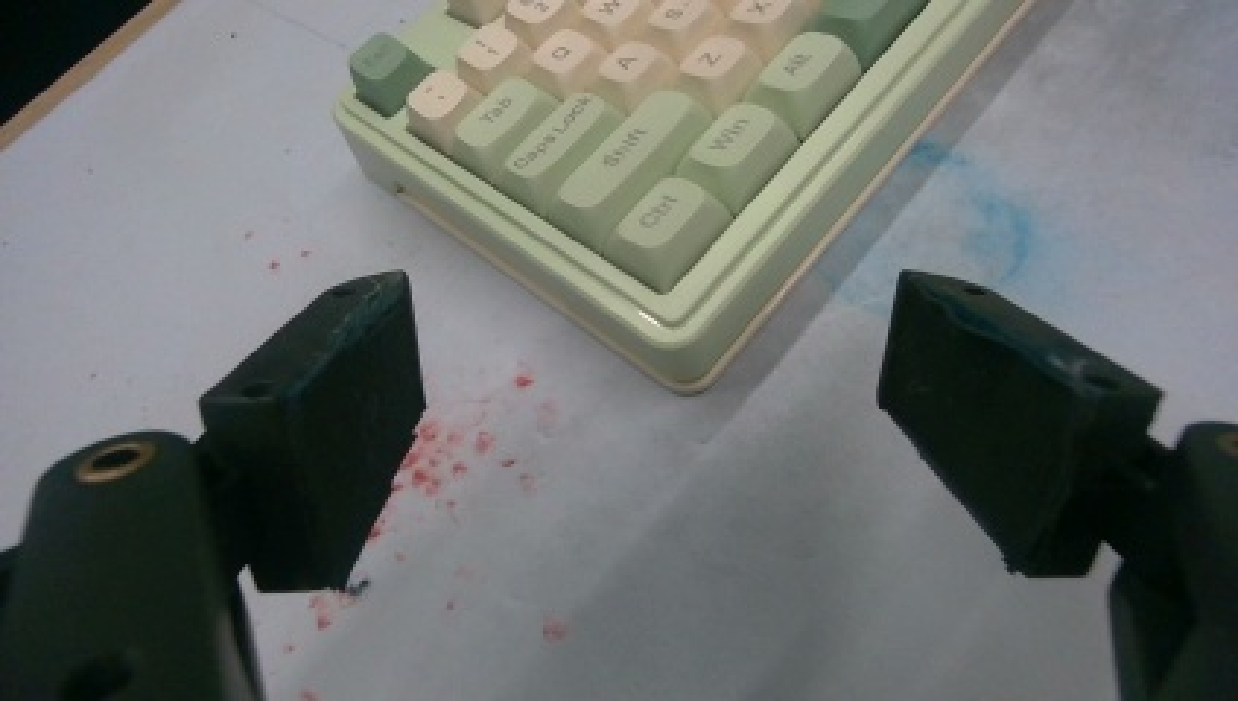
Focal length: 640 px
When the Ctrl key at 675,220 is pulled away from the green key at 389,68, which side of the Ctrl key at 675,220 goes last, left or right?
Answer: left
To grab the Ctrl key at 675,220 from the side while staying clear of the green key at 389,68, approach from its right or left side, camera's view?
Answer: right
